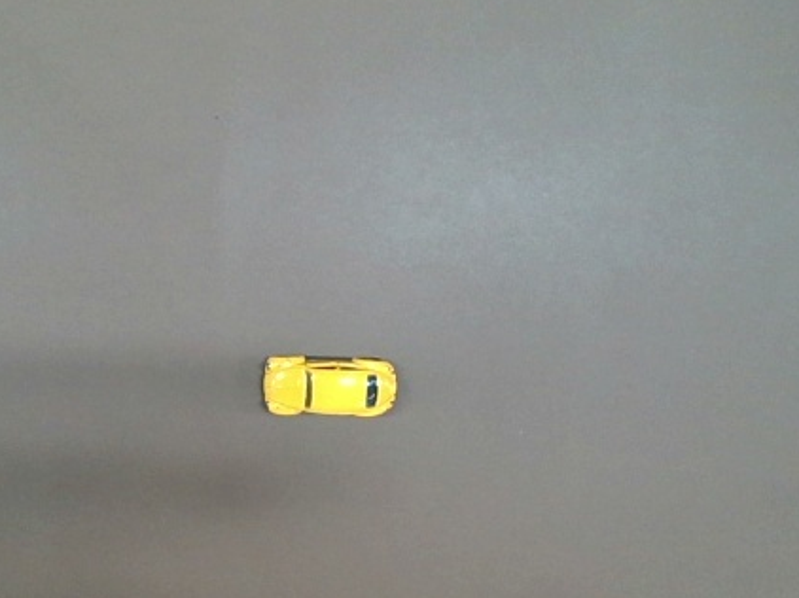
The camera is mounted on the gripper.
[INFO] the yellow beetle car breadth: 4.3 centimetres
